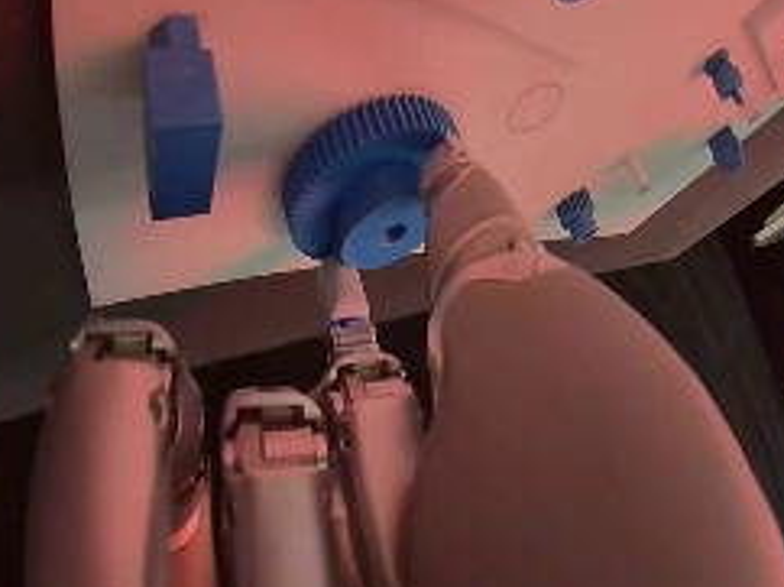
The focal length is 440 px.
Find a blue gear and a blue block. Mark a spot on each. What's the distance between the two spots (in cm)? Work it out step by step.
Blue gear: at (354, 192), depth: about 11.6 cm
Blue block: at (186, 121), depth: about 5.6 cm
Gap across the image: about 1.5 cm
Depth gap = 11.6 - 5.6 = 6.0 cm
Straight-line distance = sqrt(gap across the image^2 + depth gap^2) = sqrt(1.5^2 + 6.0^2) = 6.2 cm
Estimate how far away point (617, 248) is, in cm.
42.1
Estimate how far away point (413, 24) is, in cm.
9.2
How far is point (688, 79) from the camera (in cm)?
17.4
